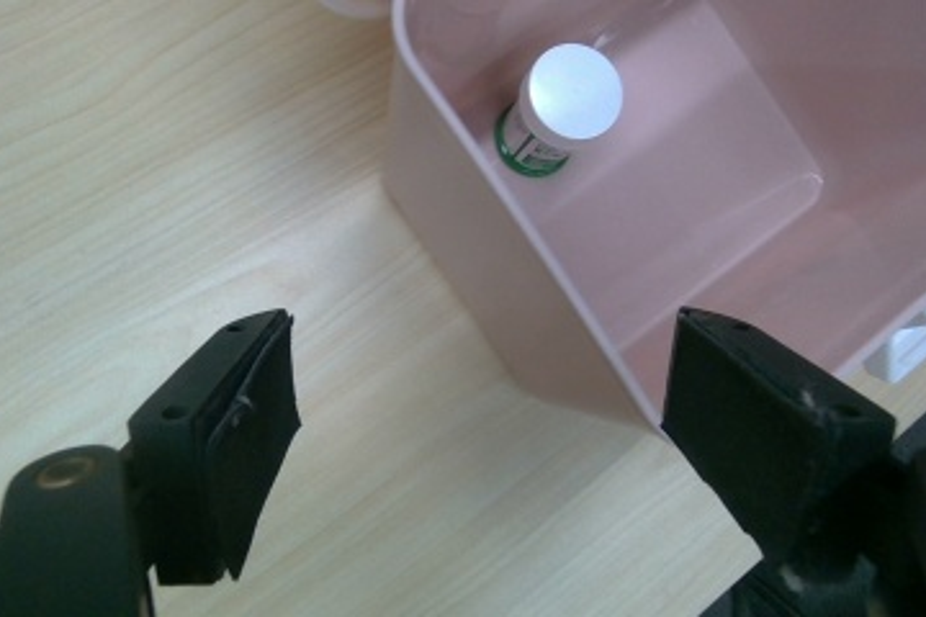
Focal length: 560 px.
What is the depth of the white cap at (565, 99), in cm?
22.8
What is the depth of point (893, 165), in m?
0.260
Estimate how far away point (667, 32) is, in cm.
29.2
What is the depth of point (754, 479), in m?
0.079
